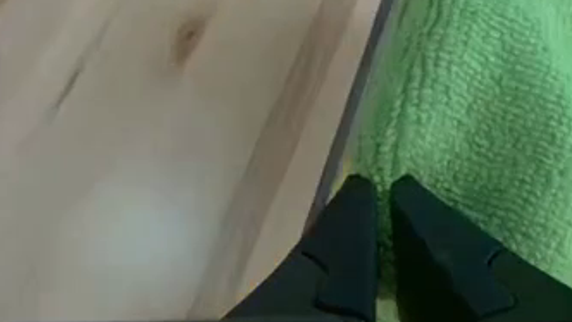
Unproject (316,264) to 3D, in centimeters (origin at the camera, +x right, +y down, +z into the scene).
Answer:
(0.4, 1.3, 7.1)

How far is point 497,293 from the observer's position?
6.4 cm

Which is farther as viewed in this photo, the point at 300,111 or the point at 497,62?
the point at 300,111

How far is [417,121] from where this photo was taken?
103mm

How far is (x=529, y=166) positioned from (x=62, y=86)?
14.8 cm

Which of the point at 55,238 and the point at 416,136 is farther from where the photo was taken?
the point at 55,238

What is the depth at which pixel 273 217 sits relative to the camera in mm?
180

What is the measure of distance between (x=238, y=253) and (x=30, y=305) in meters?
0.061

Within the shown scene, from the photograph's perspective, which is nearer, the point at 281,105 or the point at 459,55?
the point at 459,55

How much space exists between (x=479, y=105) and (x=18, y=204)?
0.468ft

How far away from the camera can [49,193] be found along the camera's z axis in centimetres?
18.1

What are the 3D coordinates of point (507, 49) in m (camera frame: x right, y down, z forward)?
(0.044, -0.022, 0.106)

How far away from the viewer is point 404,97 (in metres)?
0.105

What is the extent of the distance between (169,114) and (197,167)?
0.020 m

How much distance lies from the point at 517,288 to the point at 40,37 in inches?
6.91

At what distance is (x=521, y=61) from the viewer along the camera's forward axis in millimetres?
106

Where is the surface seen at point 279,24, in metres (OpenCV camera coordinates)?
(-0.002, -0.047, 0.193)

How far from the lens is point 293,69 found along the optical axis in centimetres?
18.9

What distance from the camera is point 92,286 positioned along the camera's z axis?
0.578ft

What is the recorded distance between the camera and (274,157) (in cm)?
18.4

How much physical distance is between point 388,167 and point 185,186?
94mm
